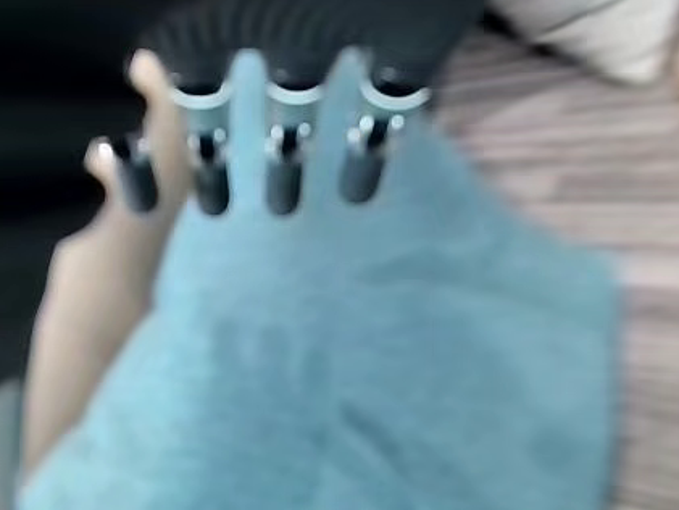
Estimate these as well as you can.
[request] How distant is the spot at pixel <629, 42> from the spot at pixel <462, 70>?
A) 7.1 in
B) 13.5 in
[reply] A)
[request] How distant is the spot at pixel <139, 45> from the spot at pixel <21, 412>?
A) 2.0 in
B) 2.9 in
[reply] B)
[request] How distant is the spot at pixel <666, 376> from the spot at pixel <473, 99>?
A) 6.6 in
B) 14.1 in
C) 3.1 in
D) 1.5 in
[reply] B)
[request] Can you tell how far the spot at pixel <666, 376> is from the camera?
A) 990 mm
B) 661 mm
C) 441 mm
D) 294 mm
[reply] C)
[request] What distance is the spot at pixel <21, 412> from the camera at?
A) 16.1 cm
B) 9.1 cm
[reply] B)
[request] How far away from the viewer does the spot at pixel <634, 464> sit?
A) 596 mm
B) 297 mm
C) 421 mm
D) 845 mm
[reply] C)
